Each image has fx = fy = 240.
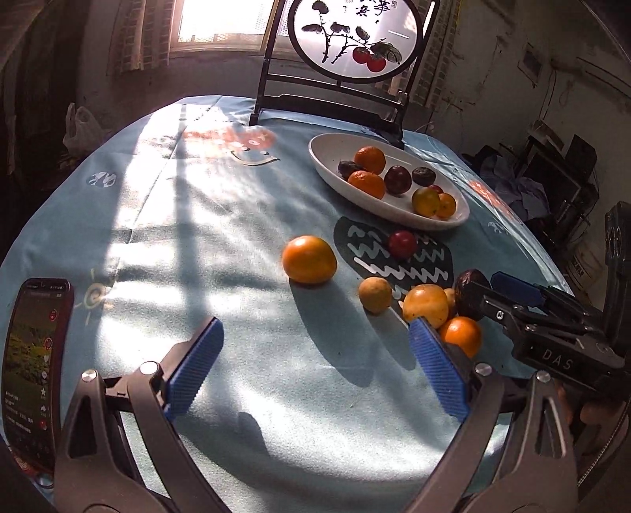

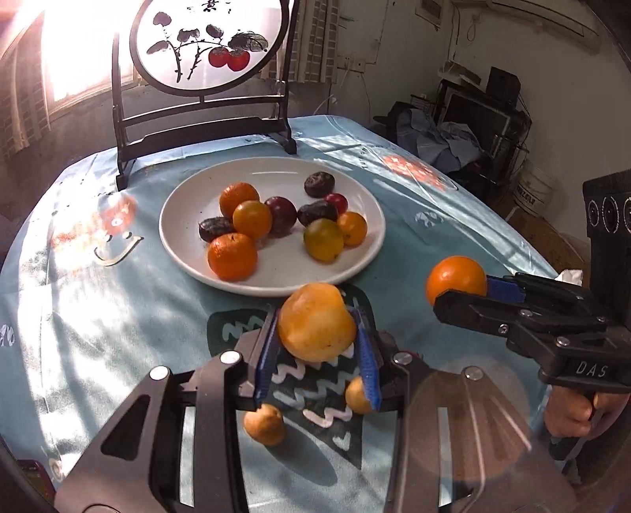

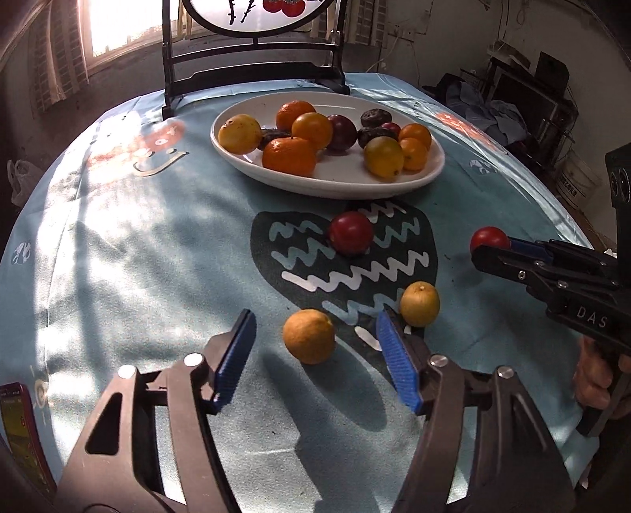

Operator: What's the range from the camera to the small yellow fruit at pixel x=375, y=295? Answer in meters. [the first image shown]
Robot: Somewhere near 0.174 m.
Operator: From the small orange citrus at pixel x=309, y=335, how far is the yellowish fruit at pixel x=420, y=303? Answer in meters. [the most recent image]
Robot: My estimate is 0.066 m.
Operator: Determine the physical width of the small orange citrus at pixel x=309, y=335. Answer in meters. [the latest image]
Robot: Close to 0.026 m.
